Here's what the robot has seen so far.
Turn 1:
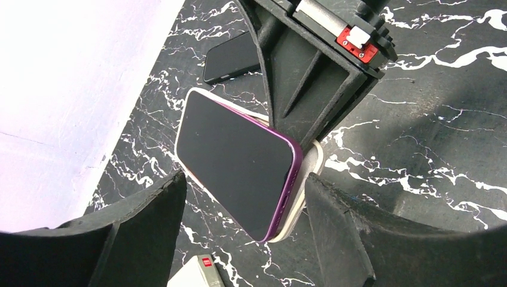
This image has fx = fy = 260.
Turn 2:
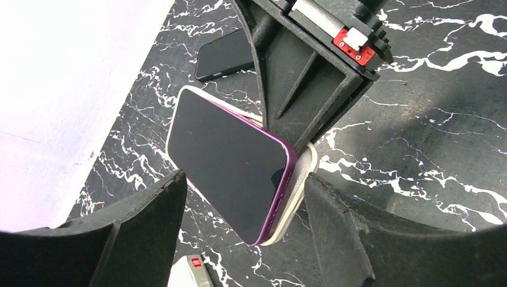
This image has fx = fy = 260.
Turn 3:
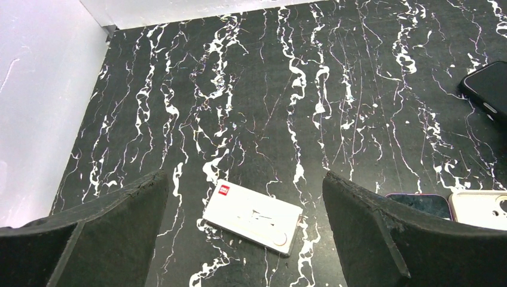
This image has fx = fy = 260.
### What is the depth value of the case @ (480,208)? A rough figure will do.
292 mm.

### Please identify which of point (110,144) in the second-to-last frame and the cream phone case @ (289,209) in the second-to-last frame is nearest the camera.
The cream phone case @ (289,209) in the second-to-last frame.

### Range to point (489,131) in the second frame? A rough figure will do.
227 mm.

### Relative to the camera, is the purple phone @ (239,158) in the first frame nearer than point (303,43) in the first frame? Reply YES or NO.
NO.

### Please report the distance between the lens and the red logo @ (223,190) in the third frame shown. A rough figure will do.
325 mm.

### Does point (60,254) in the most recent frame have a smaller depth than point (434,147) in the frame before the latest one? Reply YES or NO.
YES.

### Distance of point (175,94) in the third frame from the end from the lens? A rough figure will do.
538 mm.

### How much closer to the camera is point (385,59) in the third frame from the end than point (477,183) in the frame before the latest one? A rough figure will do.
80 mm.

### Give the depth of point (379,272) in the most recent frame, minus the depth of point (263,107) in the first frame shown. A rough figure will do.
-304 mm.

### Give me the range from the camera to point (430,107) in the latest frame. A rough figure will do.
362 mm.

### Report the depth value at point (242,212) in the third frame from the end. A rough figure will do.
177 mm.

